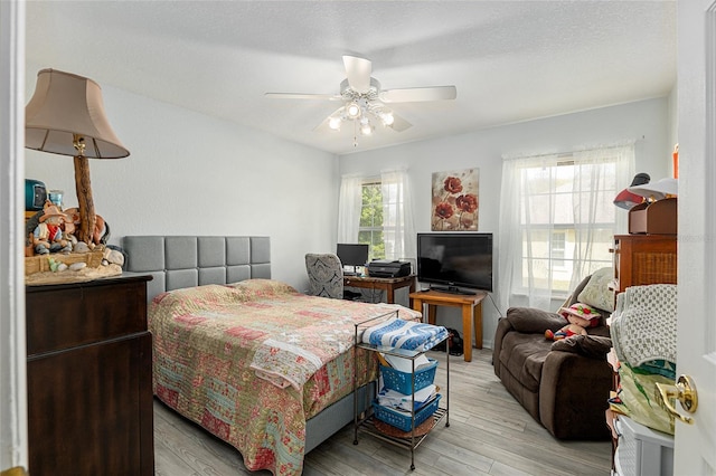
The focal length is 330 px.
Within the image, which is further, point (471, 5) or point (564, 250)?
point (564, 250)

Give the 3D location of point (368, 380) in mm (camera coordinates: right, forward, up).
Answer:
(73, 2295, -982)

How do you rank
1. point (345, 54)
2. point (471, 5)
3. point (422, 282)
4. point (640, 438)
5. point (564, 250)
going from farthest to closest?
1. point (422, 282)
2. point (564, 250)
3. point (345, 54)
4. point (471, 5)
5. point (640, 438)

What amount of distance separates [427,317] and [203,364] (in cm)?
274

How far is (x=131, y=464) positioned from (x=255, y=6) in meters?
2.24

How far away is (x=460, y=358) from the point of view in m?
3.62

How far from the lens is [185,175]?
3.34 meters

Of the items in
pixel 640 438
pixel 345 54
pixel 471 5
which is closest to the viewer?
pixel 640 438

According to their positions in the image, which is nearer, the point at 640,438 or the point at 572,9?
the point at 640,438

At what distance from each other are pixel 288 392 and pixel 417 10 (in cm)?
219

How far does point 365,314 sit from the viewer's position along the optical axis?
2699 millimetres

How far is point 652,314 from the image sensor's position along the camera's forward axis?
1.10 meters

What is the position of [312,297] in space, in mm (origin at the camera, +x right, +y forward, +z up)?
(-473, 3475, -624)

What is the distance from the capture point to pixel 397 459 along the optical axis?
1963 mm

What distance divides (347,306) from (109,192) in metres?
2.25

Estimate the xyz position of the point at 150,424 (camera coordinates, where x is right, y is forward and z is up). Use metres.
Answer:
(-0.85, 1.36, -0.76)

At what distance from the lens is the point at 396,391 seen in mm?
2141

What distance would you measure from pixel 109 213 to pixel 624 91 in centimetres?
453

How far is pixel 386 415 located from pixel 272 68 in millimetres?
2550

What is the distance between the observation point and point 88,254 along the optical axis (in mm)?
1191

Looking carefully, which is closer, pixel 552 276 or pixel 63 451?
pixel 63 451

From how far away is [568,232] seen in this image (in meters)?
3.46

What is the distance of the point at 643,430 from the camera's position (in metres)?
1.02
